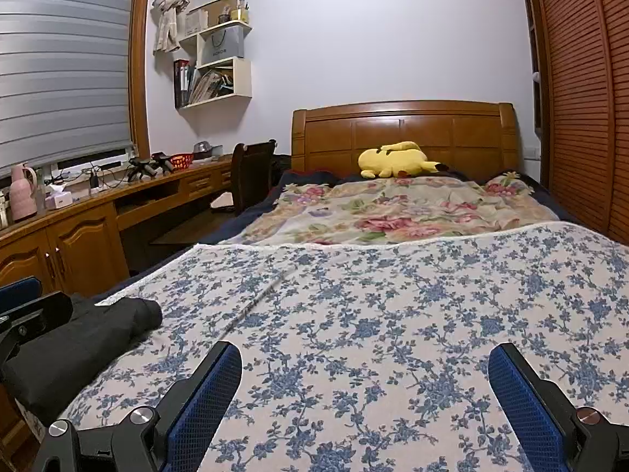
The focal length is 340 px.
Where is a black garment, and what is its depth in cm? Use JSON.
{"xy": [94, 329], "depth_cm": 49.5}
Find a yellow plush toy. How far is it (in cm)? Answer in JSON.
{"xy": [393, 160], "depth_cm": 188.9}
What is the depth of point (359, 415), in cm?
32.7
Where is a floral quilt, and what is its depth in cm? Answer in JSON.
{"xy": [420, 206], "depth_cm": 148.7}
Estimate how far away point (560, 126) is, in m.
1.337
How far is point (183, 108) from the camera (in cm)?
204.5
